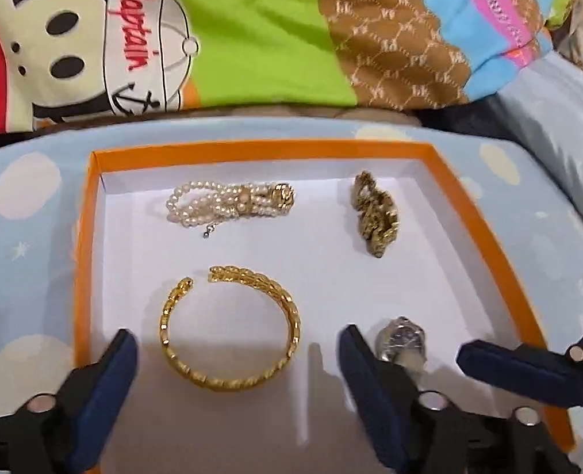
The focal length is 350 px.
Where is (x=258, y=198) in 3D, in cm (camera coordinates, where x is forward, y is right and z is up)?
(18.1, -1.7, 2.0)

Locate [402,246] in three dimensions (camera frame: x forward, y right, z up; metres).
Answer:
(0.200, 0.065, -0.005)

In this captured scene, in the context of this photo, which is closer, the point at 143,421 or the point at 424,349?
the point at 143,421

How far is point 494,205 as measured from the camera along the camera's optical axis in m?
0.248

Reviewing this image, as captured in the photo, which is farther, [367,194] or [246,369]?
[367,194]

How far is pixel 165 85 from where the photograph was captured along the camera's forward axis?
0.248m

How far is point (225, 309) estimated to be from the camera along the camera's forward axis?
15.2 centimetres

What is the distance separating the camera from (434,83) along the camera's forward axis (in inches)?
12.71

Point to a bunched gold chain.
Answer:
[376,224]

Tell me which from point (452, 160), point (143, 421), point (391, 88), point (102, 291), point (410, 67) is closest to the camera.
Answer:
point (143, 421)

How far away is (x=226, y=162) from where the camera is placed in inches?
7.12

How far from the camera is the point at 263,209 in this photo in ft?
0.602

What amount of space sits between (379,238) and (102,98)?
21.6cm

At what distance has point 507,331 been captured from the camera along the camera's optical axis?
168mm

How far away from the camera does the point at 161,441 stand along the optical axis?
0.111 meters

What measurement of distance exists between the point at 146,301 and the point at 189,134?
0.109m

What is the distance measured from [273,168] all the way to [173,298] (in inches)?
3.57

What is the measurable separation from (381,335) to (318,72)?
251 mm
